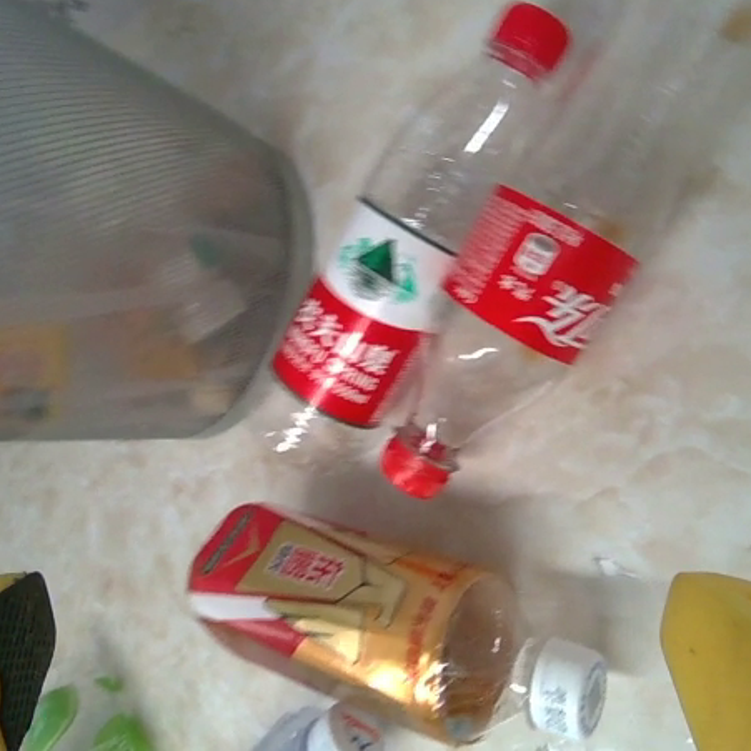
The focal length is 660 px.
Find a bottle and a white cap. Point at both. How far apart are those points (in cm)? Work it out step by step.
Bottle: at (398, 630), depth ≈ 23.9 cm
White cap: at (570, 676), depth ≈ 21.6 cm
Difference across the image ≈ 5.6 cm
Depth difference = 23.9 - 21.6 = 2.3 cm
Total distance = √(difference across the image² + depth difference²) = √(5.6² + 2.3²) = 6.1 cm
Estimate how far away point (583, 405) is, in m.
0.27
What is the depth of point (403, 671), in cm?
23.4
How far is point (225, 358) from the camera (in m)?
0.37
